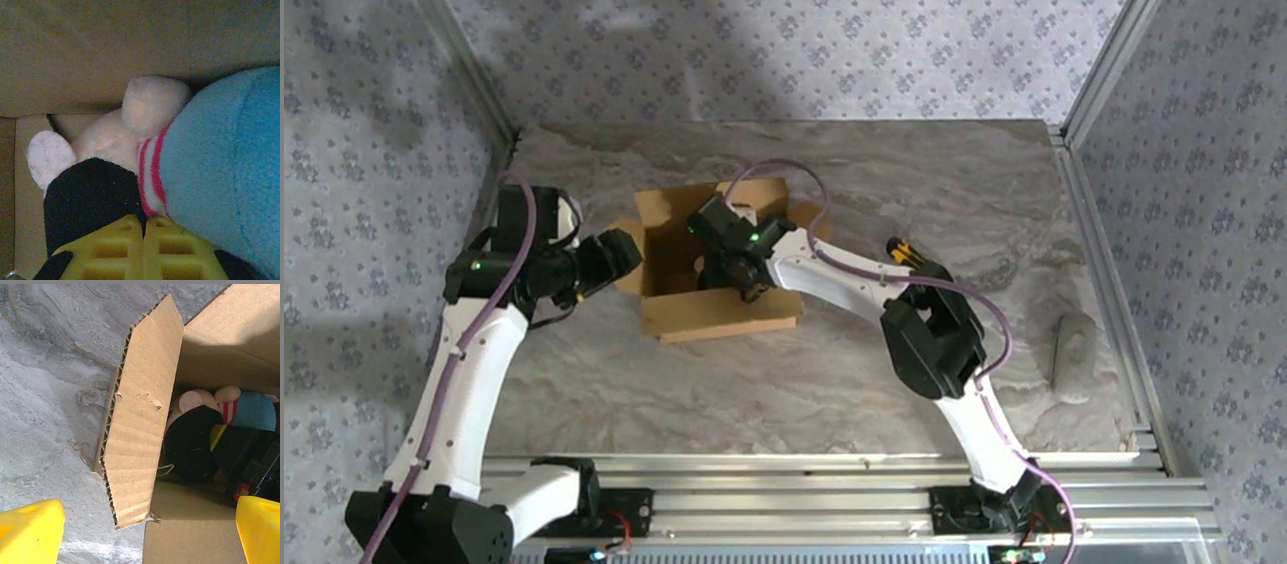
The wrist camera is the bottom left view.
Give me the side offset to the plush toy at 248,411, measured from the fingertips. Right by 11.9 cm.
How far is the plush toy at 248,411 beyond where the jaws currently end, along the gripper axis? 18.6 cm.
